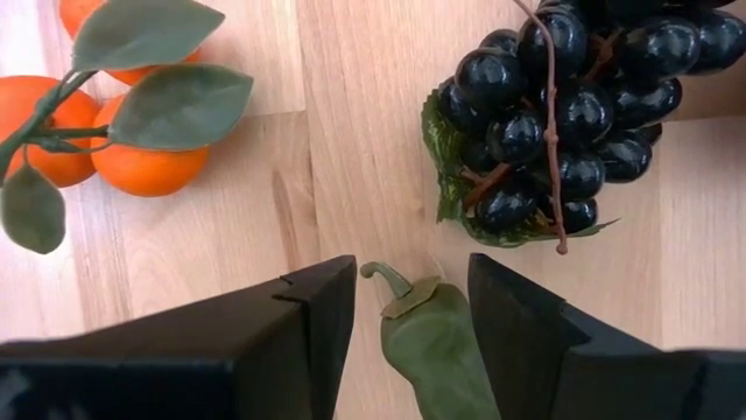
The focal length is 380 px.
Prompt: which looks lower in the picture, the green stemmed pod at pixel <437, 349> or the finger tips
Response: The green stemmed pod at pixel <437, 349>

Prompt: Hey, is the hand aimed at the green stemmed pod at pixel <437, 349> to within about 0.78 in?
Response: No

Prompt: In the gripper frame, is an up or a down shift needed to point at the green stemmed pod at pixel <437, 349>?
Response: down

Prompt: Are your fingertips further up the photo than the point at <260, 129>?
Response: No

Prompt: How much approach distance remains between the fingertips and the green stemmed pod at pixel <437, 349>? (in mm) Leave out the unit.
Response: 12

